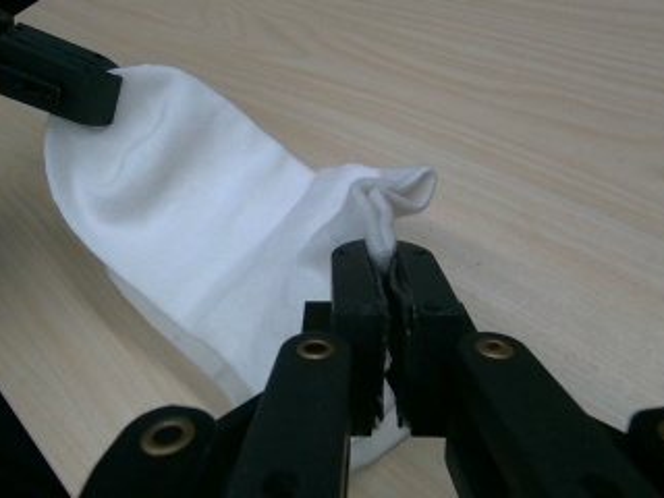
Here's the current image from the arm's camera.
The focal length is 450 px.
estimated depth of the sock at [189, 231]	15.7cm.
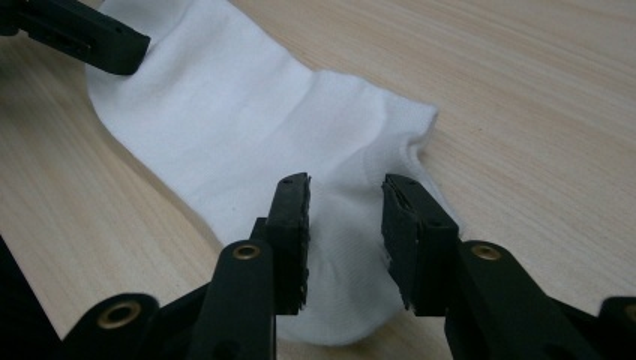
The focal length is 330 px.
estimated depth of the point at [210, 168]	12.5cm.
